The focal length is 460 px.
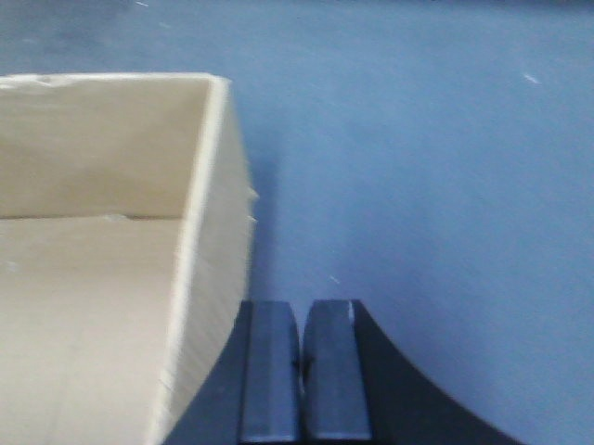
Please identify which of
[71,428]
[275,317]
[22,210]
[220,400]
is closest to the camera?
[220,400]

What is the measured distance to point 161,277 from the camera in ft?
1.440

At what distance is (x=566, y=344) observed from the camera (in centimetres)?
41.0

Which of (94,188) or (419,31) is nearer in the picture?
(94,188)

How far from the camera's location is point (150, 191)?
0.442 meters

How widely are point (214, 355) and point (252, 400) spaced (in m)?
0.211

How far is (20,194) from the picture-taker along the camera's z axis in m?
0.451

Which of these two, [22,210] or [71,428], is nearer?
[71,428]

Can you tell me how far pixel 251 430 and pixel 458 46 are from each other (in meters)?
0.665

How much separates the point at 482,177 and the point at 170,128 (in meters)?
0.342

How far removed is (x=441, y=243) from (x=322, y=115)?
0.720ft

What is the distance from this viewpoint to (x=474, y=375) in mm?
401

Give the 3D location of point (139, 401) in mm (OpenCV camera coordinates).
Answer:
(-125, 156, 371)

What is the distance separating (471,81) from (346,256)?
30.7 cm

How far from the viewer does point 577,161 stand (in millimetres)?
521

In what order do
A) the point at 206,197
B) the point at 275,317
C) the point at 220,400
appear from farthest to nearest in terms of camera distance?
the point at 206,197, the point at 275,317, the point at 220,400

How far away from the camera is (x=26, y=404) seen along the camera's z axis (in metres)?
0.376

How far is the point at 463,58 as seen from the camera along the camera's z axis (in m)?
0.626

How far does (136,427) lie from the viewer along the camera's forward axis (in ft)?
1.176

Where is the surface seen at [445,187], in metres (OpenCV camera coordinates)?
(0.166, -0.022, 0.512)

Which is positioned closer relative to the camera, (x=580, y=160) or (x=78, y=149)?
(x=78, y=149)

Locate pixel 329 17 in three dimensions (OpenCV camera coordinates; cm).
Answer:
(5.2, -28.6, 69.2)

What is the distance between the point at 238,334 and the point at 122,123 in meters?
0.316
